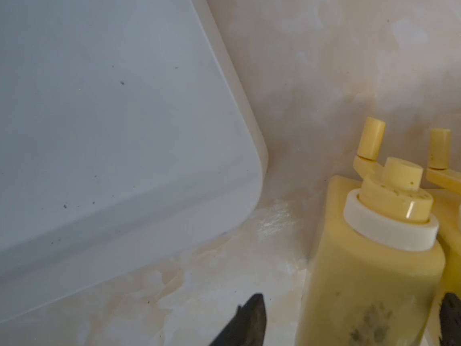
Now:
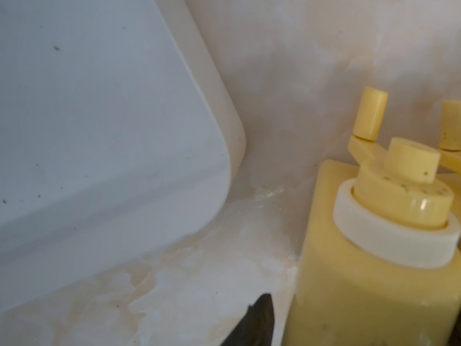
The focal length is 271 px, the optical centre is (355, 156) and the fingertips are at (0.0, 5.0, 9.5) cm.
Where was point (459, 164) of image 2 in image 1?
[442, 180]
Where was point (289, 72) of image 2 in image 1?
[306, 103]
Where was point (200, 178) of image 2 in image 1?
[229, 189]
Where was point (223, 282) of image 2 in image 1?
[241, 282]
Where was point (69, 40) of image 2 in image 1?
[131, 77]
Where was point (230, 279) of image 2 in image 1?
[247, 279]
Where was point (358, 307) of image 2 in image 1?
[362, 277]
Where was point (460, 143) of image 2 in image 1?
[444, 163]
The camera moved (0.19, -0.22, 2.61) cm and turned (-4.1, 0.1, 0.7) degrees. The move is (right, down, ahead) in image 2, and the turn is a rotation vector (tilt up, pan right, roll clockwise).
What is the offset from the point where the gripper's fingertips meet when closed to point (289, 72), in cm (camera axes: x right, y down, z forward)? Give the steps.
In image 1: (306, 103)
Lens distortion: small
Without the rotation = (306, 103) rotated by (4.1, -0.1, -0.7) degrees = (304, 83)
Parallax in x = 304 - 289 = 15 px
Pixels from centre = 304 - 355 = -51 px
Depth = (focal length × move right - pixels from centre × move ahead) / parallax = (271 × 0.19 - (-51) × 2.61) / 15 = (51.49 - (-133.11)) / 15 = 184.6 / 15 = 12.3 cm
Right of the camera ≈ -3.0 cm
Down from the camera ≈ -3.6 cm
Offset = (right, down, depth) - fingertips = (-3.0, -3.6, 12.3) - (0.0, 5.0, 9.5) = (-3.0, -8.6, 2.8) cm
Between the fingers? no
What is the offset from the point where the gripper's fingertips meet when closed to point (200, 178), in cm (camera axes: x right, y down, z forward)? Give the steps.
In image 1: (229, 189)
Lens distortion: small
Without the rotation = (229, 189) rotated by (4.1, -0.1, -0.7) degrees = (230, 171)
Parallax in x = 230 - 200 = 30 px
Pixels from centre = 230 - 355 = -125 px
Depth = (focal length × move right - pixels from centre × move ahead) / parallax = (271 × 0.19 - (-125) × 2.61) / 30 = (51.49 - (-326.25)) / 30 = 377.74 / 30 = 12.6 cm
Right of the camera = (x - centre x) × depth / focal length = (200 - 355) × 12.6 / 271 = -7.2 cm
Down from the camera = (y - centre y) × depth / focal length = (178 - 156) × 12.6 / 271 = 1.0 cm
Offset = (right, down, depth) - fingertips = (-7.2, 1.0, 12.6) - (0.0, 5.0, 9.5) = (-7.2, -4.0, 3.1) cm
Between the fingers? no
